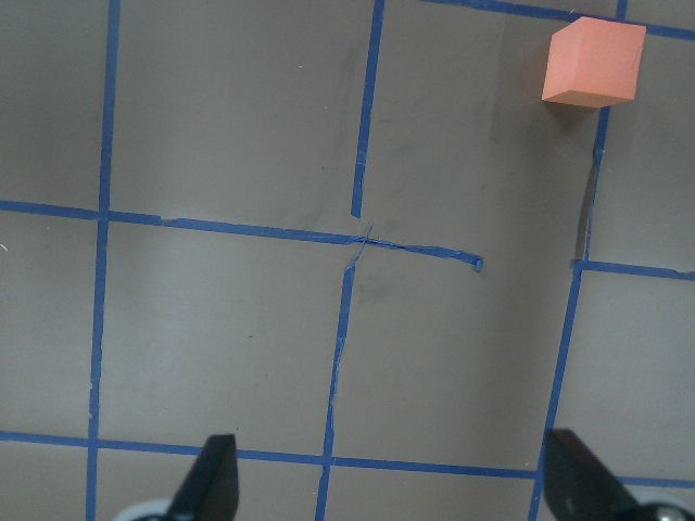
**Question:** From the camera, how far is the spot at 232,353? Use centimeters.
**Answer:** 52 cm

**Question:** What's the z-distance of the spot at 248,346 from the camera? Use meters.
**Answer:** 0.52 m

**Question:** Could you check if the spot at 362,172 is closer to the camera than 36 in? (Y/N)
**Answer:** Y

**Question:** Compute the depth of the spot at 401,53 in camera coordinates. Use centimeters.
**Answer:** 48 cm

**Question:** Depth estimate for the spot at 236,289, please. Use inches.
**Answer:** 20 in

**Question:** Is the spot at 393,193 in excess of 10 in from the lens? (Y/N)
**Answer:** Y

